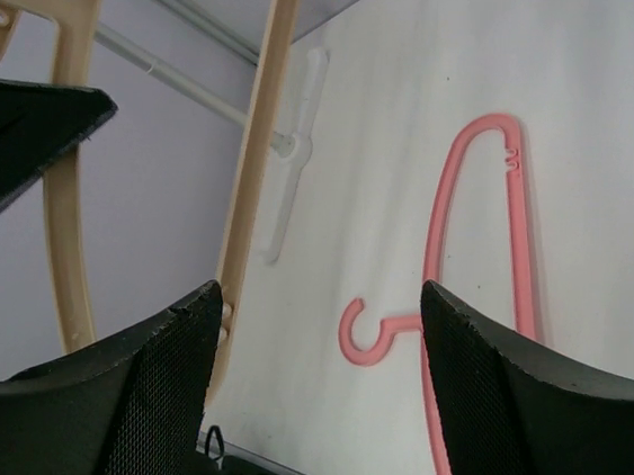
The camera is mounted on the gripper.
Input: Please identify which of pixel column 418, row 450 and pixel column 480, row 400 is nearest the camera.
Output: pixel column 480, row 400
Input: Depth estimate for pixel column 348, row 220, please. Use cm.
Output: 56.9
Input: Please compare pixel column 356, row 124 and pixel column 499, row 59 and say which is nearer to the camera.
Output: pixel column 499, row 59
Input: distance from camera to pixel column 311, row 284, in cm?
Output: 58.3
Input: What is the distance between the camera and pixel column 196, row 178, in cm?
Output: 83.7
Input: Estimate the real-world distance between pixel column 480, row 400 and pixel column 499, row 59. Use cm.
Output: 47.1
